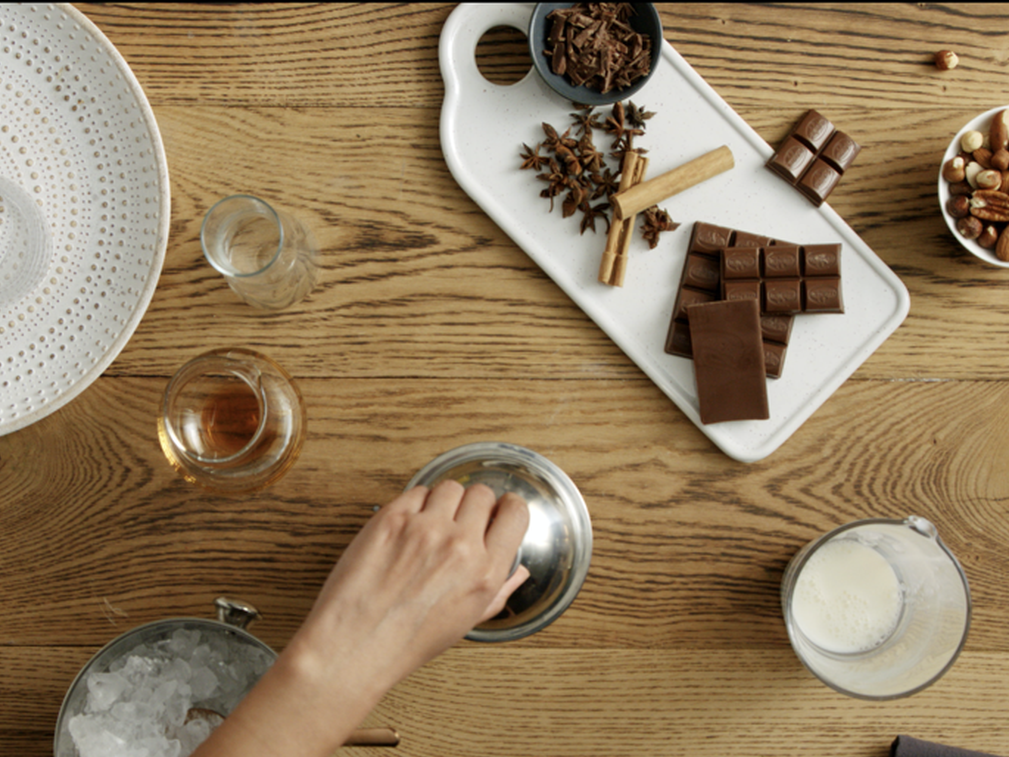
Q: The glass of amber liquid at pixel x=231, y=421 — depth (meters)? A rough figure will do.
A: 0.61 meters.
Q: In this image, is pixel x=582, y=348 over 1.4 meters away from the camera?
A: No.
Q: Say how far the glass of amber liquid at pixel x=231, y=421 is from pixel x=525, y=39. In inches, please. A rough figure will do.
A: 11 inches.
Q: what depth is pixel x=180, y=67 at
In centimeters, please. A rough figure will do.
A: 65 centimeters.
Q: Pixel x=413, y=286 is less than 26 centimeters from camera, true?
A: No.
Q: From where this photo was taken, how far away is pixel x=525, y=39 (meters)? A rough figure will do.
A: 0.66 meters.
